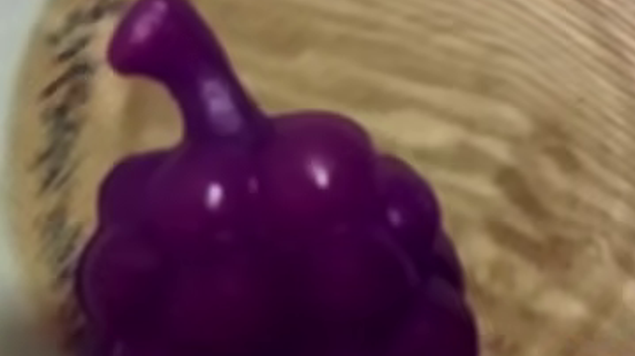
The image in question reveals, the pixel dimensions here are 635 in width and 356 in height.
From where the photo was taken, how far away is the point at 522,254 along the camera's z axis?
265 mm

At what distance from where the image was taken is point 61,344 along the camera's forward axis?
0.269 meters

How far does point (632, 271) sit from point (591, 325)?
0.028m

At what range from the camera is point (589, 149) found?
0.870ft

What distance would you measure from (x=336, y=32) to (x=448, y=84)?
49mm

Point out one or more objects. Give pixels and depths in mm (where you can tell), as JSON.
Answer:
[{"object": "grapes", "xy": [269, 307]}, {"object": "board", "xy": [545, 114], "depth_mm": 267}]

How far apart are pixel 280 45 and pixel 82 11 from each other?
0.280 ft

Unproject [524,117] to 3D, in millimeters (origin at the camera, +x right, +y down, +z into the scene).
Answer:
(84, -25, 267)

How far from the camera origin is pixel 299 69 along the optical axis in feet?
0.895

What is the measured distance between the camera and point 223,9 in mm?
276

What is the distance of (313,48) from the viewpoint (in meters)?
0.273

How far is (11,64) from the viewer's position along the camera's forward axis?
10.75 inches

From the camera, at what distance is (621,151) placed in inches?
10.42

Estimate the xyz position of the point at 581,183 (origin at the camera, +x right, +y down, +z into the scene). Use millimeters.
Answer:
(108, 1, 265)

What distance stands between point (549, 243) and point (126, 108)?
0.588ft
